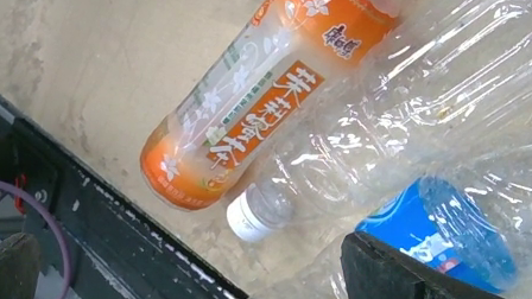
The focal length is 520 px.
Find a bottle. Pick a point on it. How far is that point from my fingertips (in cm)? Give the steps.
Where the fingertips would meet: pixel (189, 240), depth ≈ 15.0 cm
Bottle: pixel (305, 39), depth ≈ 25.8 cm
Forward = object depth − fingertip depth = 25.8 − 15.0 = 10.8 cm
Right of the fingertips ≈ 5.7 cm
Down from the fingertips ≈ -8.9 cm
Straight-line distance = √(forward² + right² + down²) = √(10.8² + 5.7² + (-8.9)²) = 15.1 cm
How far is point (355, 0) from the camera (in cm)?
24.5
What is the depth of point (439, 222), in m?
0.21
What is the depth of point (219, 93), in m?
0.29
